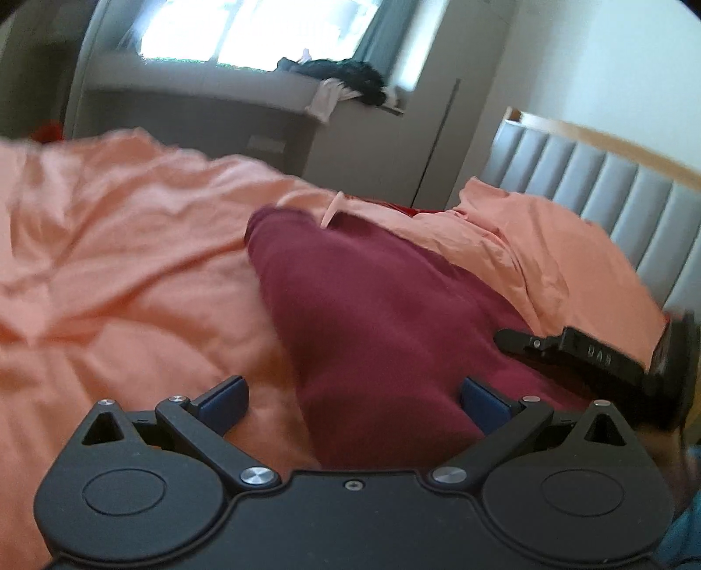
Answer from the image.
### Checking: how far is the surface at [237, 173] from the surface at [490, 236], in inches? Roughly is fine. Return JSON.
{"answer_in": 20}

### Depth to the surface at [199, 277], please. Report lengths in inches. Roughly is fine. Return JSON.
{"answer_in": 10}

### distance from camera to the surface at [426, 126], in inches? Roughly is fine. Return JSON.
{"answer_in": 71}

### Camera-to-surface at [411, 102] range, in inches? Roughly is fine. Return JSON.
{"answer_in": 67}

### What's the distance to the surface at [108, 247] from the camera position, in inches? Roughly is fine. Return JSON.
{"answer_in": 10}

